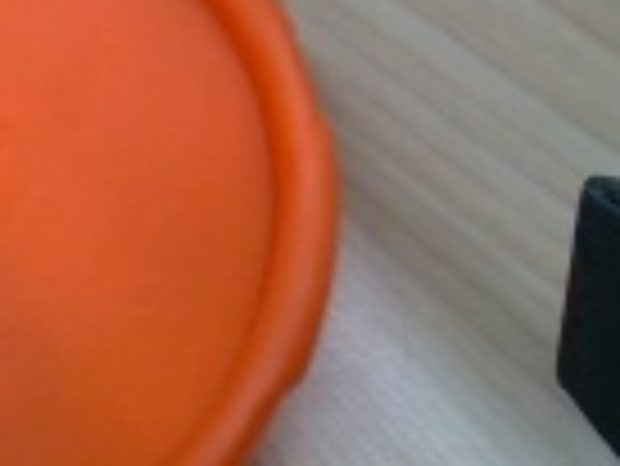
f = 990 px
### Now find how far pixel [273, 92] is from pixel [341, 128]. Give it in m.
About 0.021 m

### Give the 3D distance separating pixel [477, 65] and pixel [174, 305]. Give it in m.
About 0.077 m

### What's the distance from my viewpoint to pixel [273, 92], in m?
About 0.155 m

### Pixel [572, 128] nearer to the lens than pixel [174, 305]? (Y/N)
N

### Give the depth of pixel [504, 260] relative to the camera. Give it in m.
About 0.165 m

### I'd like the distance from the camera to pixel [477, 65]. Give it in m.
About 0.183 m

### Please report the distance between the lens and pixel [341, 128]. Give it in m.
About 0.173 m

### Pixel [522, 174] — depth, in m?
About 0.174 m

